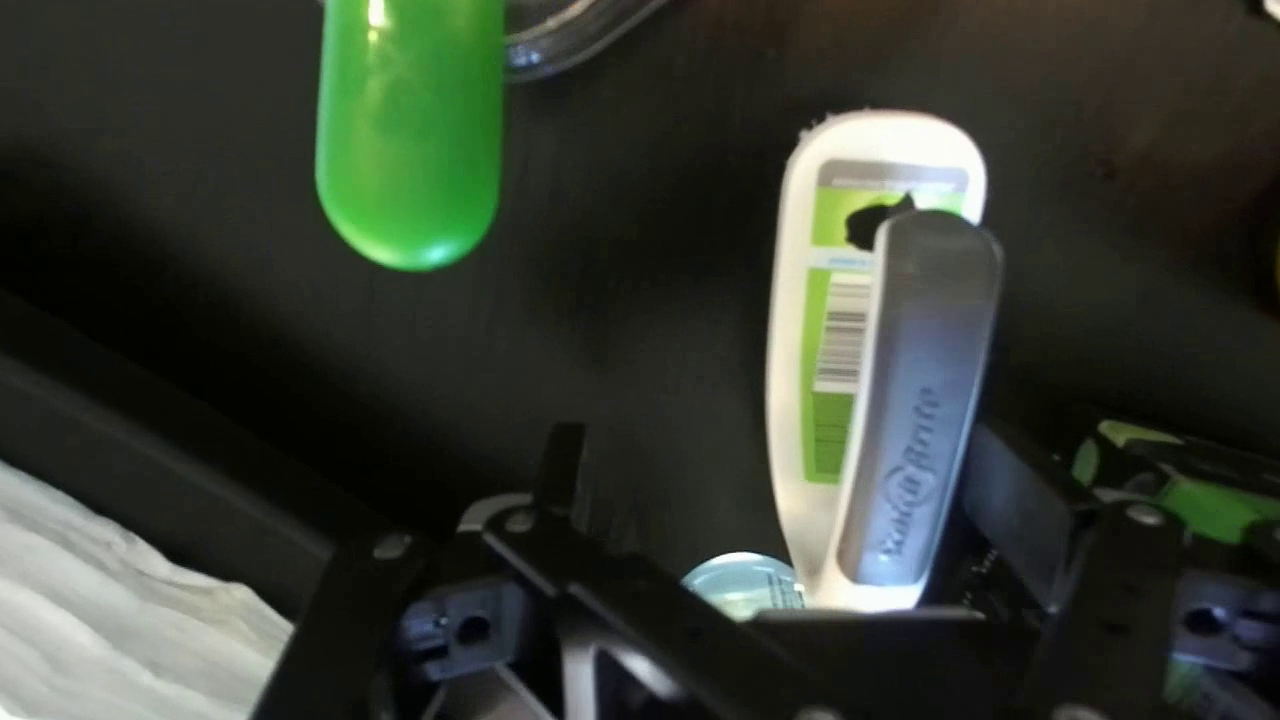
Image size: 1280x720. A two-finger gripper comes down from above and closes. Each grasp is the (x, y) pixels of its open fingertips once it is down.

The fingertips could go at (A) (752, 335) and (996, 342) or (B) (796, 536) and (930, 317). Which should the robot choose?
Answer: A

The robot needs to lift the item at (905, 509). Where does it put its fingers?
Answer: [[700, 405], [1037, 373]]

